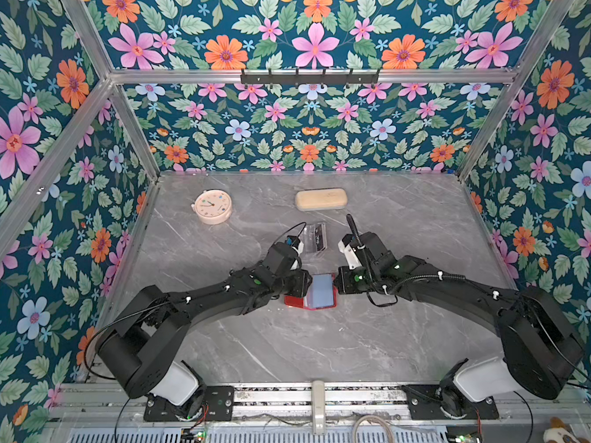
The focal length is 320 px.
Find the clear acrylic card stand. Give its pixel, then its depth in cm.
(315, 235), 99.8 cm
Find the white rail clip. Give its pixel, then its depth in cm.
(318, 386), 74.4 cm
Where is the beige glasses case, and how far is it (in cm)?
(315, 198), 110.6 cm
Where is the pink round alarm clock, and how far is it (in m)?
(212, 206), 1.105 m
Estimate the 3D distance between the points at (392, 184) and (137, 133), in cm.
92.2
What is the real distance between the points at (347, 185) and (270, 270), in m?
0.609
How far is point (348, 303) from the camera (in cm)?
91.5
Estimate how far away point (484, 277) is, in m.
0.975
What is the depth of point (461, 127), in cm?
111.5
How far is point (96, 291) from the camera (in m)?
0.938
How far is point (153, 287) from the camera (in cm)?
49.7
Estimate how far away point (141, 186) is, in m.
1.204
